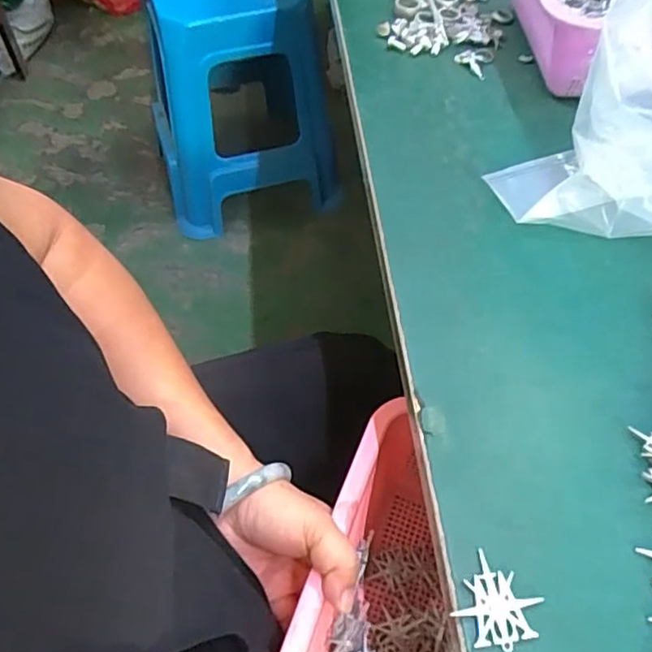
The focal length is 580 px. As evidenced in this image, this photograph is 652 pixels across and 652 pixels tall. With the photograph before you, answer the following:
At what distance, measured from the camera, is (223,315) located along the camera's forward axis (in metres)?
1.278

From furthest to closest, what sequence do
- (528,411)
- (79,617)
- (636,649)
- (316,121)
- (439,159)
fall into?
(316,121), (439,159), (528,411), (636,649), (79,617)

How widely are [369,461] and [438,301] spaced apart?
0.113 meters

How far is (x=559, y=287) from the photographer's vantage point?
37.4 centimetres

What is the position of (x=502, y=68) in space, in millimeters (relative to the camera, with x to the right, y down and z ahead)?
(160, -233, 520)

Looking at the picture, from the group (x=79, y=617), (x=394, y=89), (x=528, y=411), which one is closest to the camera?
(x=79, y=617)

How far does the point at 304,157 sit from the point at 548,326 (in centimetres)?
101.3

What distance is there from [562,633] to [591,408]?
123 millimetres

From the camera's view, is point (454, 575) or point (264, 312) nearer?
point (454, 575)

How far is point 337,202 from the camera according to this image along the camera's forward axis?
1.330 meters

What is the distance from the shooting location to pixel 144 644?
0.190 meters

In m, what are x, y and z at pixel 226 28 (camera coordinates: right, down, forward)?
(-0.178, -0.530, 1.028)

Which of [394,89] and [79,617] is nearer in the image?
[79,617]

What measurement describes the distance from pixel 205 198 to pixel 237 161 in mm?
118

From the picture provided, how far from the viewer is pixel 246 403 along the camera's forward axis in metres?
0.478

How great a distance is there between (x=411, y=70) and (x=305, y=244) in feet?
2.820

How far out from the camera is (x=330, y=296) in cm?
130.6

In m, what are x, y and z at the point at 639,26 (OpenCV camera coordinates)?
(0.201, -0.192, 0.366)

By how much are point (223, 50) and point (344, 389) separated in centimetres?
77.1

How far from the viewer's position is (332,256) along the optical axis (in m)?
1.335

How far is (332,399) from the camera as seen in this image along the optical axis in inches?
22.03

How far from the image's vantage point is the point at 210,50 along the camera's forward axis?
1060 millimetres
